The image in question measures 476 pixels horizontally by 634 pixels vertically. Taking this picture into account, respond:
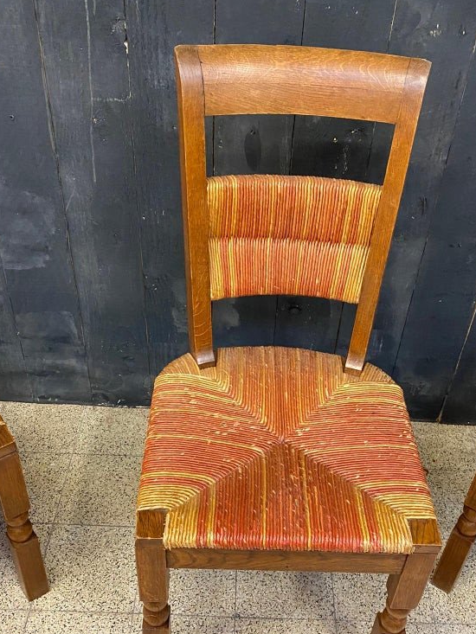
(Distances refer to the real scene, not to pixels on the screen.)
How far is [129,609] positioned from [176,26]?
3.93 ft

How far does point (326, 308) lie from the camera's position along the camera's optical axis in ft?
5.47

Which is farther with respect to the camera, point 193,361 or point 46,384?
point 46,384

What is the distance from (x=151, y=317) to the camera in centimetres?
172

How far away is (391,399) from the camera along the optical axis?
127 cm

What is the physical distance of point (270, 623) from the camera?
54.6 inches

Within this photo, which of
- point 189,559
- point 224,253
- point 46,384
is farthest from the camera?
point 46,384

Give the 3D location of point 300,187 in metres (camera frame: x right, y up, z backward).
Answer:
(0.11, 0.23, -1.21)

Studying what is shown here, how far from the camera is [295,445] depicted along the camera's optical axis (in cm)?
116

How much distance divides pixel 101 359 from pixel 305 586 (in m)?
0.80

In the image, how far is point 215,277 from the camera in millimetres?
1273

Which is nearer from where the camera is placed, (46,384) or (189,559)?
(189,559)

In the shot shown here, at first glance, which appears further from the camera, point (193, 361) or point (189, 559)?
point (193, 361)

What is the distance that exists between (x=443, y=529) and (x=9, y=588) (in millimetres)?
1025

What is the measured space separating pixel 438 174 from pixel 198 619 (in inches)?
43.1

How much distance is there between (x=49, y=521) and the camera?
1.59m

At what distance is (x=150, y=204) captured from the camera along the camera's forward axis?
153 centimetres

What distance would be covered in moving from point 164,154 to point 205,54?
366mm

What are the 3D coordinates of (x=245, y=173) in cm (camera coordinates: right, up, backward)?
(2, 31, -147)

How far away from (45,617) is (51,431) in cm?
55

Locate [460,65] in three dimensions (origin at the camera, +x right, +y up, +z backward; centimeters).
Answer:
(44, 49, -132)

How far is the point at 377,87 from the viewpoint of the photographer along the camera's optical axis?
44.4 inches

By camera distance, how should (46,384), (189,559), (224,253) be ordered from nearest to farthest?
(189,559) < (224,253) < (46,384)
